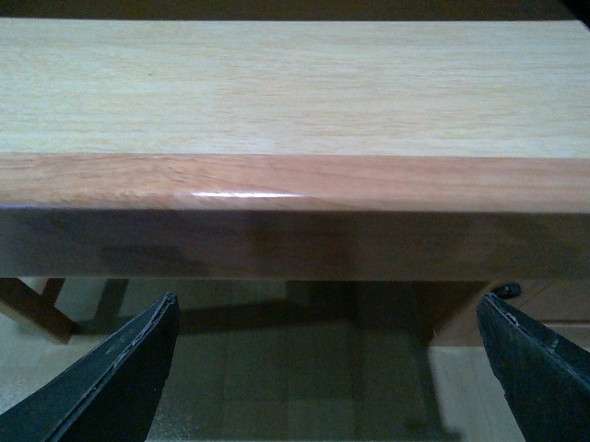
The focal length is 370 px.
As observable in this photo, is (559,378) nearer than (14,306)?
Yes

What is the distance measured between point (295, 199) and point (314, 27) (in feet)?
0.473

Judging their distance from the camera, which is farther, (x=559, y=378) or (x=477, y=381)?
(x=477, y=381)

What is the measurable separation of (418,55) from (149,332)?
181mm

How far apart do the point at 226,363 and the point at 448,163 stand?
0.751m

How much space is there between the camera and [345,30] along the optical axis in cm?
20.2

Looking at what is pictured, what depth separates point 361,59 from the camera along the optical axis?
185 mm

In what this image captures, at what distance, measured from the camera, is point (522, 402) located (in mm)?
85

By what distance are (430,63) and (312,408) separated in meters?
0.695

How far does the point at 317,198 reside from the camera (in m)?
0.104

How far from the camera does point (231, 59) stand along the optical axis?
18.5 cm

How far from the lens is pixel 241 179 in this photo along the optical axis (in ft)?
0.352

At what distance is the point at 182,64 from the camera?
18.2cm

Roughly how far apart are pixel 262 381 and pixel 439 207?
730 mm

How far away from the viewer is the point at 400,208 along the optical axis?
0.341 feet

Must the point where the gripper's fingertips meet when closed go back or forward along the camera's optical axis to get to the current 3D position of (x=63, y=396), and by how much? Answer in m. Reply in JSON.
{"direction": "back", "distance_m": 0.036}

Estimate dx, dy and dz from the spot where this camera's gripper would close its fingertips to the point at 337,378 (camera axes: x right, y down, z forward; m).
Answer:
(0.080, 0.292, 0.653)

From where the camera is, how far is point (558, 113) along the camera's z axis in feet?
0.527

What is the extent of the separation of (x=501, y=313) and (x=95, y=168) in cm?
12.1

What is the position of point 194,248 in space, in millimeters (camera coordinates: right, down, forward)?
(-33, 7, 120)

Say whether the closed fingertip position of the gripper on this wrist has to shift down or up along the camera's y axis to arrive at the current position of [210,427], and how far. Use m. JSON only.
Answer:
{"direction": "down", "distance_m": 0.364}

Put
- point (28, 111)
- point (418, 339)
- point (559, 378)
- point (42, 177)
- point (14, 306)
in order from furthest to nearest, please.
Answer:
point (418, 339), point (14, 306), point (28, 111), point (42, 177), point (559, 378)

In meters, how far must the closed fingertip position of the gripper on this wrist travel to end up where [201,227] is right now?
0.044

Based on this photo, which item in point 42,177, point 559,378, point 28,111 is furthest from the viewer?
point 28,111

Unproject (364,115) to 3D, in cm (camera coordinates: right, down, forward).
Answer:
(3.0, -4.7, 15.7)

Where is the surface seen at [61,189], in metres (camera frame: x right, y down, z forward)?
(-0.067, -0.010, 0.105)

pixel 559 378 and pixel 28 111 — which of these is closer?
pixel 559 378
